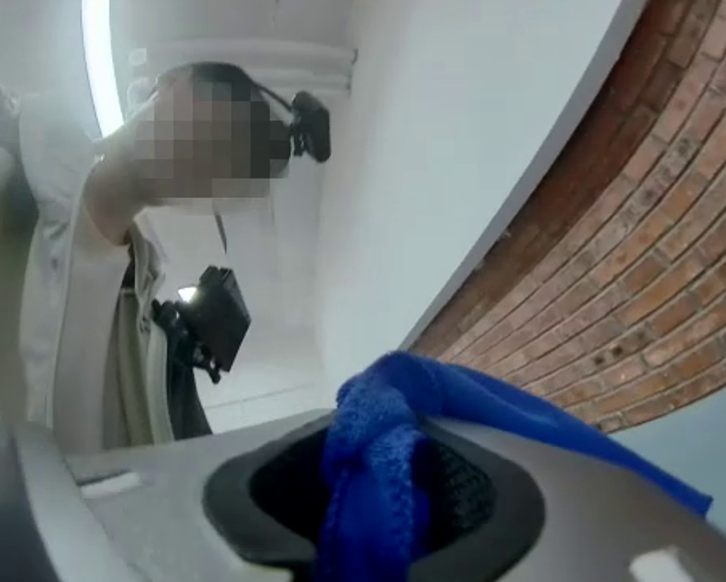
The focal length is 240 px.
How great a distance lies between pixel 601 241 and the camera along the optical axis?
17.16 inches

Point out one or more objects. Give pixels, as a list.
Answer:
- cloth (370,526)

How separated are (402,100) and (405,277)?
0.753 metres

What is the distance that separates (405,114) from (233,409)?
4052mm

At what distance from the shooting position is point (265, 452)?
0.067 metres

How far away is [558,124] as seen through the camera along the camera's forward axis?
0.379 metres

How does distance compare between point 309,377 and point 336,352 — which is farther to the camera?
point 309,377

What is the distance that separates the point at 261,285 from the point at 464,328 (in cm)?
244.4

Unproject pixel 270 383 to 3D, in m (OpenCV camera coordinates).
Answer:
(-1.432, 1.416, 3.522)

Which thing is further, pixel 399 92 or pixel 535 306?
pixel 399 92

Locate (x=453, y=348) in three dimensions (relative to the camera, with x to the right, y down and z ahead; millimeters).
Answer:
(412, 261, 1048)

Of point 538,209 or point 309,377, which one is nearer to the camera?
point 538,209

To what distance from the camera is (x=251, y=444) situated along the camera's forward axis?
71 mm

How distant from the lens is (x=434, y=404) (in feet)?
0.335

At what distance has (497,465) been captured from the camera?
57 millimetres

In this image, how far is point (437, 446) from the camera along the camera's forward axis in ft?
0.250

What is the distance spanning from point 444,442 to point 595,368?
73.2 centimetres

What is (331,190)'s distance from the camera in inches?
71.56
